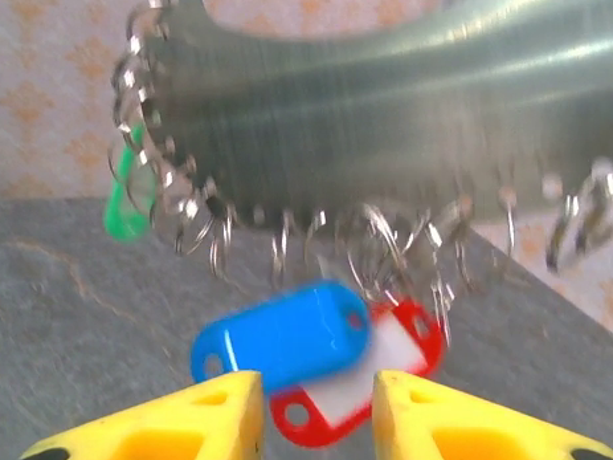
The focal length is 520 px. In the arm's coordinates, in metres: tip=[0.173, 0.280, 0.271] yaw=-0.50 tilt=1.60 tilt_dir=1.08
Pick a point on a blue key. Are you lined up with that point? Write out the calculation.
Blue key: pixel (281, 336)
Going straight down, the gripper lands: below the picture
Gap right in the picture ≈ -0.007 m
Gap up in the picture ≈ 0.033 m
Picture right, in the arm's axes = (cos(yaw), sin(yaw)) = (cos(-0.50), sin(-0.50)) = (0.878, -0.479)
Picture up, in the arm's axes = (-sin(yaw), cos(yaw)) = (0.479, 0.878)
Move = gap right * picture right + gap up * picture up = -0.007 * (0.878, -0.479) + 0.033 * (0.479, 0.878) = (0.010, 0.032) m
New position = tip + move = (0.173, 0.280) + (0.010, 0.032) = (0.183, 0.312) m
Length of the move = sqrt(0.010^2 + 0.032^2) = 0.034 m
Lined up (within 0.02 m)? 0.034 >= 0.02, so no
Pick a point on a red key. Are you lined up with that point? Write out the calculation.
Red key: pixel (348, 393)
Going straight down, the gripper lands: below the picture
Gap right in the picture ≈ 0.012 m
Gap up in the picture ≈ 0.027 m
Picture right, in the arm's axes = (cos(yaw), sin(yaw)) = (cos(-0.50), sin(-0.50)) = (0.878, -0.479)
Picture up, in the arm's axes = (-sin(yaw), cos(yaw)) = (0.479, 0.878)
Move = gap right * picture right + gap up * picture up = 0.012 * (0.878, -0.479) + 0.027 * (0.479, 0.878) = (0.023, 0.018) m
New position = tip + move = (0.173, 0.280) + (0.023, 0.018) = (0.196, 0.298) m
Length of the move = sqrt(0.023^2 + 0.018^2) = 0.029 m
Lined up (within 0.02 m)? 0.029 >= 0.02, so no
